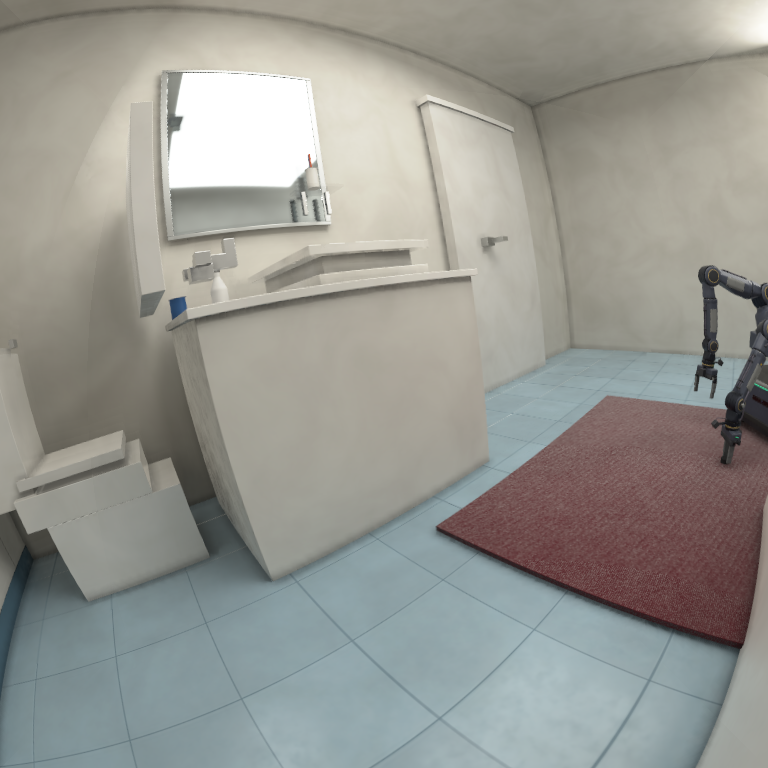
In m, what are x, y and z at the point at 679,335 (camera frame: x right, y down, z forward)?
(2.595, -0.426, 2.593)

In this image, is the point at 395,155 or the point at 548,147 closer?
the point at 395,155

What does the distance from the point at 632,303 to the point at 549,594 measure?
308.7cm

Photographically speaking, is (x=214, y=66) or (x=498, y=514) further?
(x=214, y=66)

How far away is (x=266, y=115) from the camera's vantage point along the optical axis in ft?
4.90

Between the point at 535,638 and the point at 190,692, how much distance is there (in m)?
0.80

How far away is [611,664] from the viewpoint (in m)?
0.52

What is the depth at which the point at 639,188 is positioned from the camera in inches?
97.68

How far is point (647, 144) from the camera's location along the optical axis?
2253 mm

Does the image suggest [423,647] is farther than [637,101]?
No

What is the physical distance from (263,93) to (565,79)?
2722 mm

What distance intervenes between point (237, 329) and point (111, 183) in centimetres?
109.9

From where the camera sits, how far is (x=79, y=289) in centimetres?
114.7

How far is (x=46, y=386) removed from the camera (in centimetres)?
109.4

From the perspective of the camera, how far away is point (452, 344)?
1.36 m

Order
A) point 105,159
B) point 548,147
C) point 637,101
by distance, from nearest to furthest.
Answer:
point 105,159, point 637,101, point 548,147

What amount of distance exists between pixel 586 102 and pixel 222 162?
331.2 centimetres

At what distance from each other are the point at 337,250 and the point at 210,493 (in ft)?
4.03

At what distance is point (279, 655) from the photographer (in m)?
0.71

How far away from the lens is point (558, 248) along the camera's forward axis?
3294 millimetres

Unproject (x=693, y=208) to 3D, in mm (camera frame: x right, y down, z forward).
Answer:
(2573, -1459, 2154)

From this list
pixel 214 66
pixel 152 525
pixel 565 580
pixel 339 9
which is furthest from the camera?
pixel 339 9

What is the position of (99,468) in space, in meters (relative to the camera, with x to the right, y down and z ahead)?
(-0.911, 0.271, 0.951)
